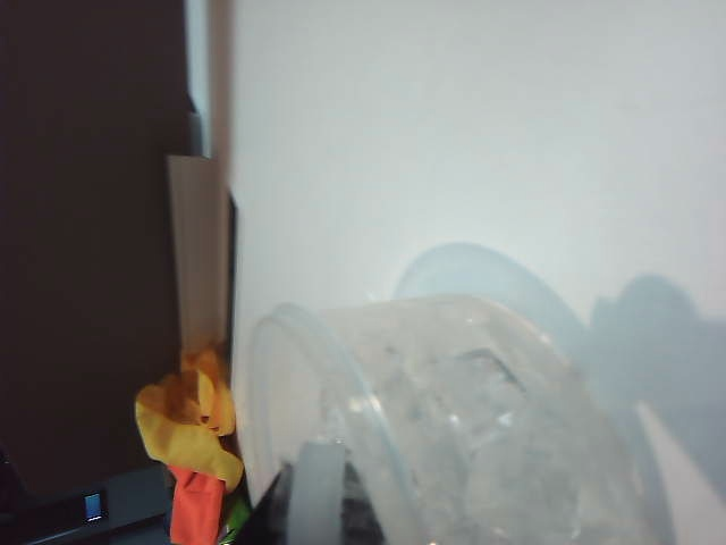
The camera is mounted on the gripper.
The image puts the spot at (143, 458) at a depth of 1021 mm.
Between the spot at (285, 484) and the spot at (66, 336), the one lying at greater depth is the spot at (66, 336).
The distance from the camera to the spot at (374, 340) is 154 mm.
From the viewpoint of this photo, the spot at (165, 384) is 831 mm away.
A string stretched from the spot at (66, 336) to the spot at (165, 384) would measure 167 mm.
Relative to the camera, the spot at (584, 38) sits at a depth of 135 mm.
